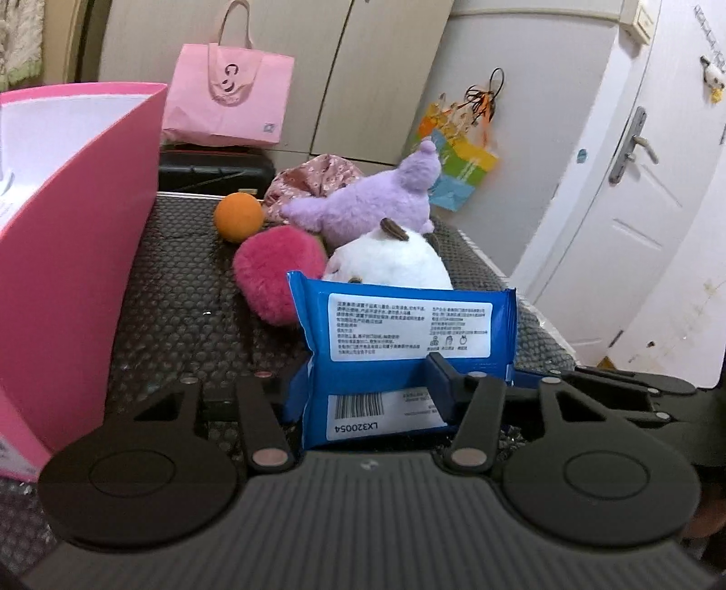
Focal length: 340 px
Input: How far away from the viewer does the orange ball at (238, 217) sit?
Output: Approximately 9.5 in
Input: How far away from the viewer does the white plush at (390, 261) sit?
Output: Approximately 7.1 in
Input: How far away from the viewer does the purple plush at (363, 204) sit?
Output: Approximately 7.9 in
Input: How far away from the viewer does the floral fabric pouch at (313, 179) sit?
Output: Approximately 10.7 in
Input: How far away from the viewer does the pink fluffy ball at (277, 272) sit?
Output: Approximately 7.4 in
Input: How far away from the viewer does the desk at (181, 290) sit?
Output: Approximately 7.8 in
